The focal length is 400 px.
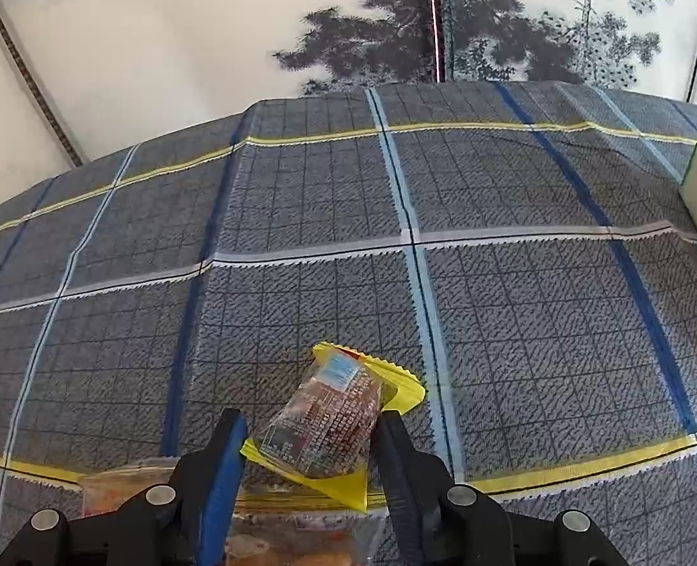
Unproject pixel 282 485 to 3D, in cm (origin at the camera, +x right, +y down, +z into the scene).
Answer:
(-2.0, 6.5, 11.3)

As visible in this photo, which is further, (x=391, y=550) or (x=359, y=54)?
(x=359, y=54)

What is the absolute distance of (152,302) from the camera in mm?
178

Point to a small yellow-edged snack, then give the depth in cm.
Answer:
[330,422], 10.8 cm

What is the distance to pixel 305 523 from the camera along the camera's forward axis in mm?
100

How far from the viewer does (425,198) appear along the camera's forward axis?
0.198 m

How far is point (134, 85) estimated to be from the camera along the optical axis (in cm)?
38.9

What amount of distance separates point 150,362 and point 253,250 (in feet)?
0.237

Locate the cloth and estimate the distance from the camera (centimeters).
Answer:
(533, 294), 15.4 centimeters

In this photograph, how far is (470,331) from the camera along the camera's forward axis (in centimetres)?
14.7

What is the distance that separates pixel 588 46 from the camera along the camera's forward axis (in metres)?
0.381

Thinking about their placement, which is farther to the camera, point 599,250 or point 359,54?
point 359,54

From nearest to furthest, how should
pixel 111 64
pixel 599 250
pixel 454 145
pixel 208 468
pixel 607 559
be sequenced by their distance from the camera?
pixel 607 559
pixel 208 468
pixel 599 250
pixel 454 145
pixel 111 64

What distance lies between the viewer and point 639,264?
0.155m

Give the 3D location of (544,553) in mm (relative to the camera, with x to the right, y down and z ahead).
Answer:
(41, 52, 58)

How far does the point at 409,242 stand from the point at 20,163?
23.69 inches

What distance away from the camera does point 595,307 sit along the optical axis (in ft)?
0.477

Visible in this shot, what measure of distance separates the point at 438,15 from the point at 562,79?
0.196 meters

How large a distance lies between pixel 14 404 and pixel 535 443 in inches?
9.63
